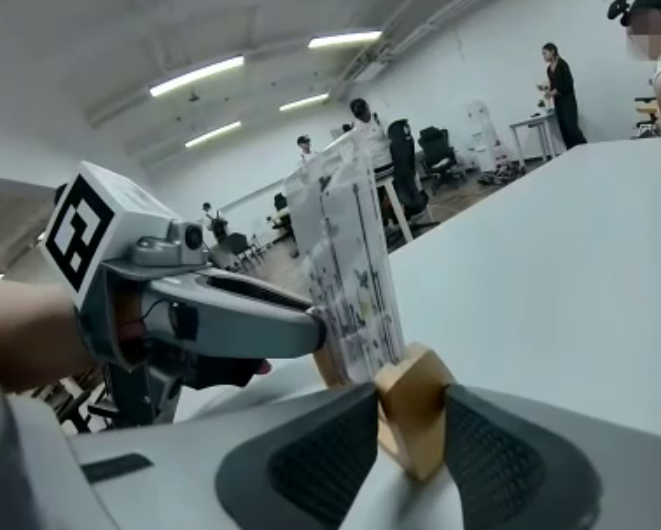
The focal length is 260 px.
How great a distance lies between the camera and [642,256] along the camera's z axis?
0.394ft

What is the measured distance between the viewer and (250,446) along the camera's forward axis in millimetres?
68

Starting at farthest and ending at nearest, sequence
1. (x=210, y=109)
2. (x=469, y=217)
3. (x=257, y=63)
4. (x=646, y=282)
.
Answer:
(x=210, y=109)
(x=257, y=63)
(x=469, y=217)
(x=646, y=282)

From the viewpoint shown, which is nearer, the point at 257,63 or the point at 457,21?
the point at 457,21

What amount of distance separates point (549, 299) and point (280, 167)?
20.833 feet

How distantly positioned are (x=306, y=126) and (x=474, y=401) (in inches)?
260.83

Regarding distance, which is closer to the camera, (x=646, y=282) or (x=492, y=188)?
(x=646, y=282)

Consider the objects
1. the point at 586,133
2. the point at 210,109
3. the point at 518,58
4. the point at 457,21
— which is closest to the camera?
the point at 586,133

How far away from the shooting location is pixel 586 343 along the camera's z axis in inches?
4.30

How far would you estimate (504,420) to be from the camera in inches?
2.42

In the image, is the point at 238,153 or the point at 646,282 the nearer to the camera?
the point at 646,282

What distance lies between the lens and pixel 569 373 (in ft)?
0.342

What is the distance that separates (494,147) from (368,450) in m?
4.834

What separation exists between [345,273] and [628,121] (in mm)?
3902

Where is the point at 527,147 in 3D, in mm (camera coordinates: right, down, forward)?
(2886, -1855, 3066)

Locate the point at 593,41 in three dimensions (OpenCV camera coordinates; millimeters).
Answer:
(2769, -2705, 1457)

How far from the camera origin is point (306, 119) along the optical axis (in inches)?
229.31

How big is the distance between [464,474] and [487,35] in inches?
194.01

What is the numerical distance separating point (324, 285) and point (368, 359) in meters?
0.046

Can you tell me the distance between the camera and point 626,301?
10.7 cm

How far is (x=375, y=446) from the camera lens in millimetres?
102

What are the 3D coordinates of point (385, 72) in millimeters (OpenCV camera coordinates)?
(1003, -4440, 5230)

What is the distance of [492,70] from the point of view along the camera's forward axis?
2.968 metres
